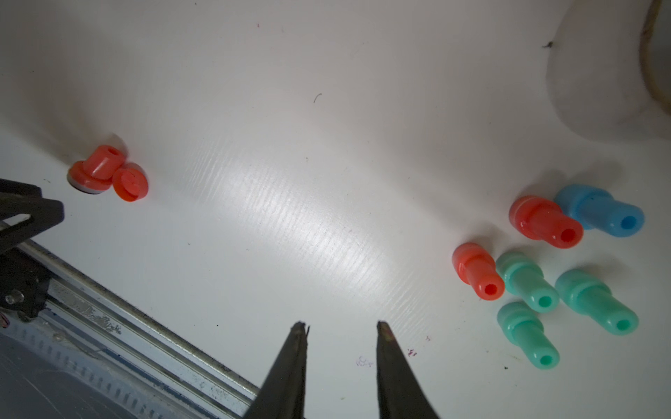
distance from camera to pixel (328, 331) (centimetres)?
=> 21.7 cm.
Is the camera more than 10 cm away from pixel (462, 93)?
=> Yes.
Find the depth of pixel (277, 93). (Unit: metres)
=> 0.170 m.
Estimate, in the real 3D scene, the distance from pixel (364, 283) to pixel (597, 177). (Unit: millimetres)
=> 180 mm.
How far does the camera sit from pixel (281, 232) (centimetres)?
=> 19.7 cm.
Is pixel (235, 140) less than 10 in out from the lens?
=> Yes.
